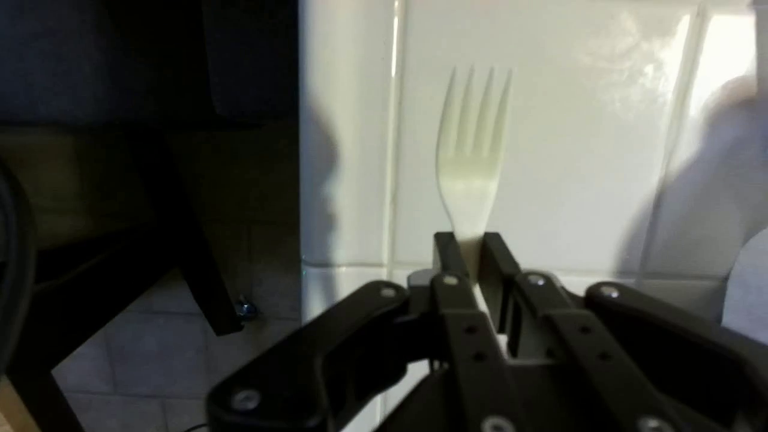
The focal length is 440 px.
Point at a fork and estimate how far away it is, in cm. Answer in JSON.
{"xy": [470, 135], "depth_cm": 16.6}
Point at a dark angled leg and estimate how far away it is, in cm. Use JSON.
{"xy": [161, 177], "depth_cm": 106.7}
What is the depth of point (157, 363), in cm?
138.0
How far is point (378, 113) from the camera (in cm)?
24.7
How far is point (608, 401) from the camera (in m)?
0.074
